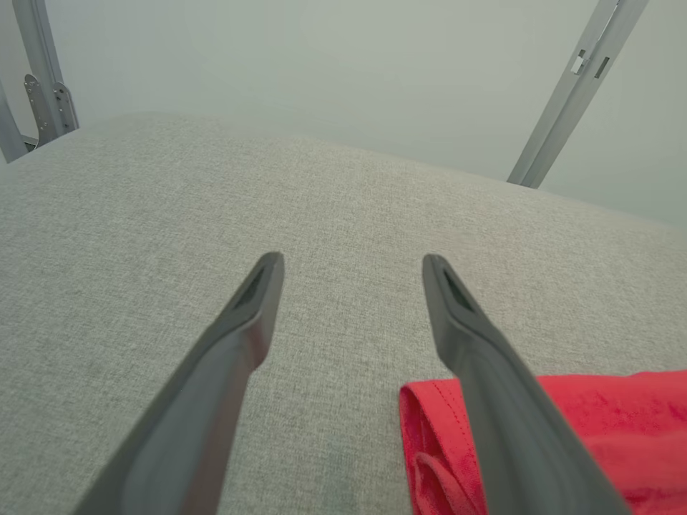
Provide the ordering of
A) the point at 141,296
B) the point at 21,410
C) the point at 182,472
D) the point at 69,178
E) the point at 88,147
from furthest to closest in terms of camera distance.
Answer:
the point at 88,147 > the point at 69,178 > the point at 141,296 > the point at 21,410 > the point at 182,472

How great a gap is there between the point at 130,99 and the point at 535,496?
0.91 m

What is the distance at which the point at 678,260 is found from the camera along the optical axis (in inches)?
13.30

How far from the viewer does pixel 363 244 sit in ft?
0.86

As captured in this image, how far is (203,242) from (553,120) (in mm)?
679

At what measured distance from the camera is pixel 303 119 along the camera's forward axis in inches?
27.37

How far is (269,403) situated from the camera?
0.17 metres

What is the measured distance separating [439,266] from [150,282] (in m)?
0.18

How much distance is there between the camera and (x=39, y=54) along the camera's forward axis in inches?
26.17

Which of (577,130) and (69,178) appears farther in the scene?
(577,130)

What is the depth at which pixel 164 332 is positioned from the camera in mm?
185

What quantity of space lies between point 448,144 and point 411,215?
0.46 metres

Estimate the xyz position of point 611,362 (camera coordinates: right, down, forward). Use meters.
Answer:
(0.171, 0.067, 0.220)

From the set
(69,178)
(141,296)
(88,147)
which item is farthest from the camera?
(88,147)

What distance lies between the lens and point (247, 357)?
7.8cm

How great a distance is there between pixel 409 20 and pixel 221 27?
33.8 centimetres

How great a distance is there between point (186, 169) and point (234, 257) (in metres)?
0.13

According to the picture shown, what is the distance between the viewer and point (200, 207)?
265 mm

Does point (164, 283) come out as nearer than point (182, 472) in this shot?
No

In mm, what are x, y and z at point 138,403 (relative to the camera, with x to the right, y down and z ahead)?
(-95, 68, 159)

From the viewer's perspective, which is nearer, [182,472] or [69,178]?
[182,472]

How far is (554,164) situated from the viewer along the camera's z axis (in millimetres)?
693

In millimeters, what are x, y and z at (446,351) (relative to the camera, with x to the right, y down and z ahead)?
(25, 22, 84)
